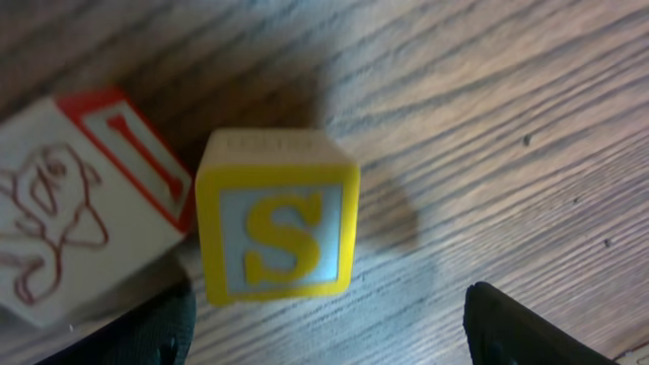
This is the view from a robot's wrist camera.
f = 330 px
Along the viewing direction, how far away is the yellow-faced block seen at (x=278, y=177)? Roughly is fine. 0.06m
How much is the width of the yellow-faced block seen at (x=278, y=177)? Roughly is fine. 0.03m
